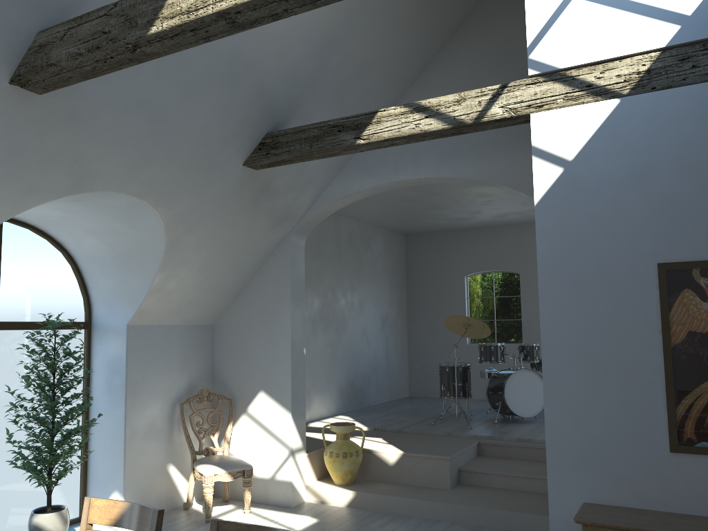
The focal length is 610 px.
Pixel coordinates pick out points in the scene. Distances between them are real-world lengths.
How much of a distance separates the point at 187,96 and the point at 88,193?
99cm

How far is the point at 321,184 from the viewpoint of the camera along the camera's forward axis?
6022mm

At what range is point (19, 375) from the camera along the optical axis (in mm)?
5283

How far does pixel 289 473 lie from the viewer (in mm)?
6068

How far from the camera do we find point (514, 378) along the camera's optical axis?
7834 millimetres

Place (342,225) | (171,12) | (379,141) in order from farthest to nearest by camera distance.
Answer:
1. (342,225)
2. (379,141)
3. (171,12)

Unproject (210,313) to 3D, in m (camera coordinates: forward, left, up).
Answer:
(6.48, 1.52, -0.51)

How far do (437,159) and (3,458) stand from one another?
4.52 metres

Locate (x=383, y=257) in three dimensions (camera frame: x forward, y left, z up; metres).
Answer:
(10.50, -0.50, 0.14)

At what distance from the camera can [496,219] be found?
9845 mm

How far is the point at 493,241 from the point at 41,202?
7873mm

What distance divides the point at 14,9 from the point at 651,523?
417 cm

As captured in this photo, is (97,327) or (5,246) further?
(97,327)

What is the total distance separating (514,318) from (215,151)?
276 inches

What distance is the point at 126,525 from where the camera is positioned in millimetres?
2659

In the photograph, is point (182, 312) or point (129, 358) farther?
point (182, 312)

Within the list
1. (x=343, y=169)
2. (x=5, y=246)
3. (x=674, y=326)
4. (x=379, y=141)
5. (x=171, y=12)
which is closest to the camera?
(x=171, y=12)

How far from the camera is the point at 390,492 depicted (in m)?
5.93

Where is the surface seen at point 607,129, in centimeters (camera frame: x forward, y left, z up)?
(368, -152, 81)

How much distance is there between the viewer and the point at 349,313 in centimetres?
934

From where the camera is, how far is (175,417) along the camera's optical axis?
6117 millimetres

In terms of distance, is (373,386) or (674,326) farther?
(373,386)

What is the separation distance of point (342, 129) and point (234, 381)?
10.4ft
